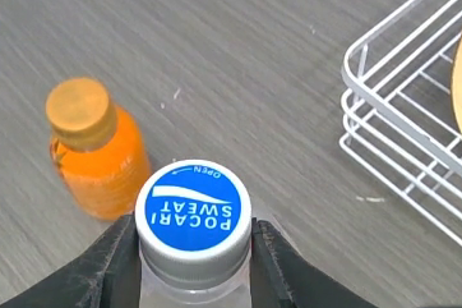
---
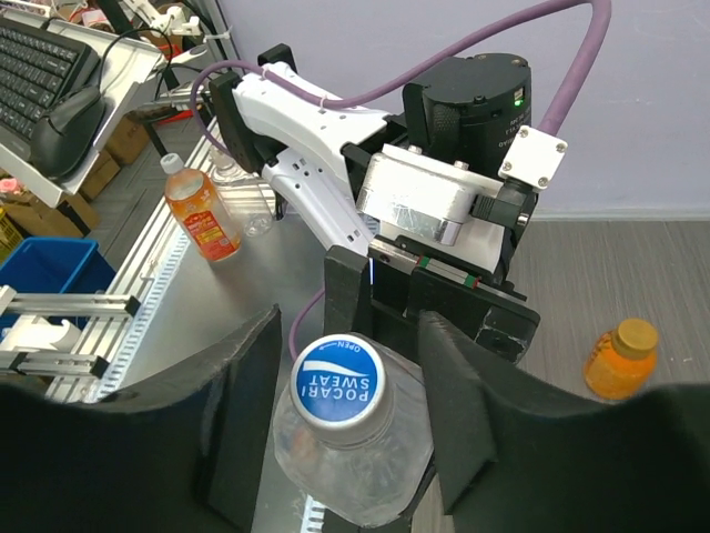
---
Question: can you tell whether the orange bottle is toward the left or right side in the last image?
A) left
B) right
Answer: B

